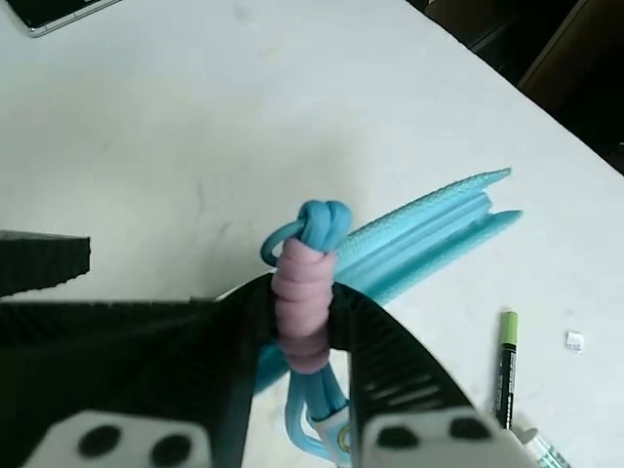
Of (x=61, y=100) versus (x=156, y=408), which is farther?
(x=61, y=100)

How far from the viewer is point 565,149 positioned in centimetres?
39.6

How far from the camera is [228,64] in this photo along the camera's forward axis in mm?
405

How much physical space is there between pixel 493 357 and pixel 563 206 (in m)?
0.148

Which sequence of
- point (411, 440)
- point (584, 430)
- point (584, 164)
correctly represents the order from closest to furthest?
1. point (411, 440)
2. point (584, 430)
3. point (584, 164)

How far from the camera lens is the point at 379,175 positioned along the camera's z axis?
373 millimetres

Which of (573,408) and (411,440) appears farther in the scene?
(573,408)

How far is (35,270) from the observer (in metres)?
0.133

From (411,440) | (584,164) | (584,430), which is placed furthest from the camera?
(584,164)

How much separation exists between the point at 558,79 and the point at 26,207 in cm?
120.4

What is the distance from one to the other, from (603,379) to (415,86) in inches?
11.25

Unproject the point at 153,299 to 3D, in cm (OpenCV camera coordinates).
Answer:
(-12.3, 4.8, 32.1)

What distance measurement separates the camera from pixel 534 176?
383 millimetres

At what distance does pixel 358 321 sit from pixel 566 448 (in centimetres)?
27.2

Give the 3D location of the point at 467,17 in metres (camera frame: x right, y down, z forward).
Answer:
(0.419, -0.625, 1.270)

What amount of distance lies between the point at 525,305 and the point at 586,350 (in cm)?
5.3

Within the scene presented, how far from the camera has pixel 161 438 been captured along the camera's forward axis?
0.246 ft

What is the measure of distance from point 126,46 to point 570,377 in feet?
1.518

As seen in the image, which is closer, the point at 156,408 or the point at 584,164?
the point at 156,408

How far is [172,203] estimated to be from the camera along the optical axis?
35.0 cm

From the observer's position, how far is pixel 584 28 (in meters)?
0.983

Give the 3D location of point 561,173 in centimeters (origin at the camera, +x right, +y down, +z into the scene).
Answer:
(20.9, -5.4, 38.6)

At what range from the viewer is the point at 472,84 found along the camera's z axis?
16.37 inches
